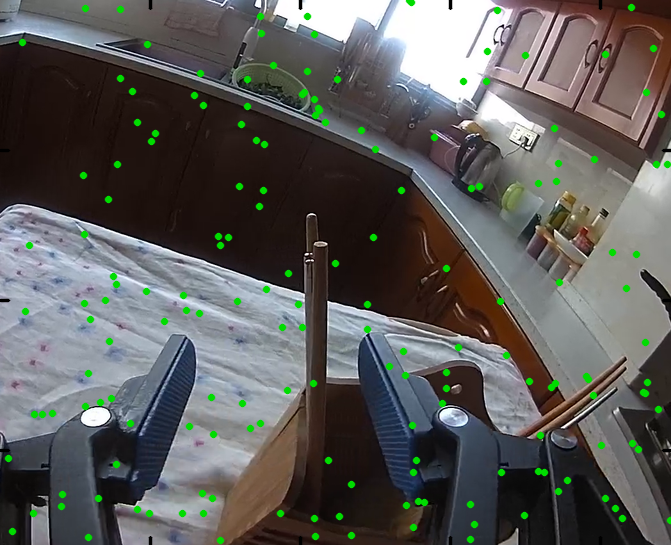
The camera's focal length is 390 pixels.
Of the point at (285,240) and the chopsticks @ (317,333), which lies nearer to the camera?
chopsticks @ (317,333)
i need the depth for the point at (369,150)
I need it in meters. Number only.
1.28
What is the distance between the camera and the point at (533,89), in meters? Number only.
1.20
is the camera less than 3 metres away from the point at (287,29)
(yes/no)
yes
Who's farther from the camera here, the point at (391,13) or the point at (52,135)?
point at (391,13)
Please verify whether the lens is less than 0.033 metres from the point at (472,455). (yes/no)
no
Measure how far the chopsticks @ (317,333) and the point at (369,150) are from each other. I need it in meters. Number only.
1.22
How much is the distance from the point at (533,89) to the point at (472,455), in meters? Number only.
1.50
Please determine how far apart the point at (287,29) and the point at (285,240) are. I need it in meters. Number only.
0.93
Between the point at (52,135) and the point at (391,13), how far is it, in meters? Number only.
1.64
